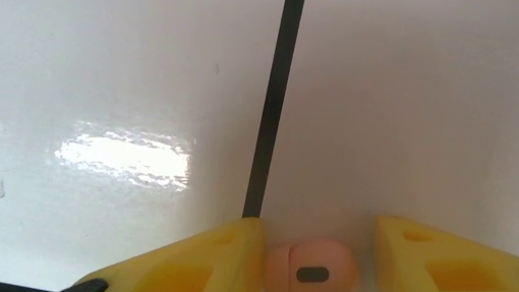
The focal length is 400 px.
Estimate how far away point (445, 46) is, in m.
0.085
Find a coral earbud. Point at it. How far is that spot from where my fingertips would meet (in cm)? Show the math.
Where the fingertips would meet: pixel (319, 238), depth ≈ 9.3 cm
Coral earbud: pixel (313, 276), depth ≈ 8.7 cm
Ahead = object depth − fingertip depth = 8.7 − 9.3 = -0.6 cm
Right of the fingertips ≈ -0.1 cm
Down from the fingertips ≈ 0.6 cm
Total distance = √(ahead² + right² + down²) = √((-0.6)² + (-0.1)² + 0.6²) = 0.9 cm
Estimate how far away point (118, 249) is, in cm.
9.5
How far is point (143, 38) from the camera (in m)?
0.085
